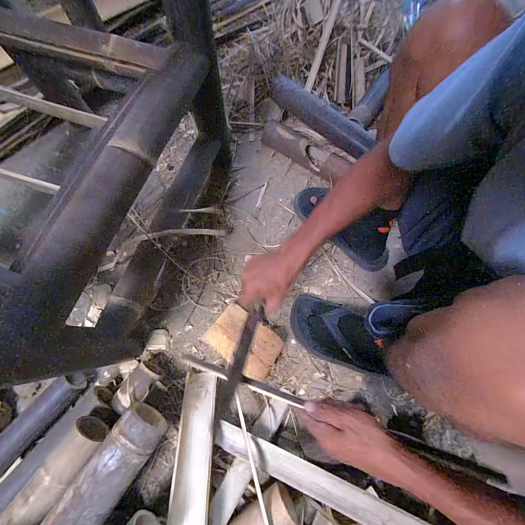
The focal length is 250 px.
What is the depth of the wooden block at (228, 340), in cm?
59.0
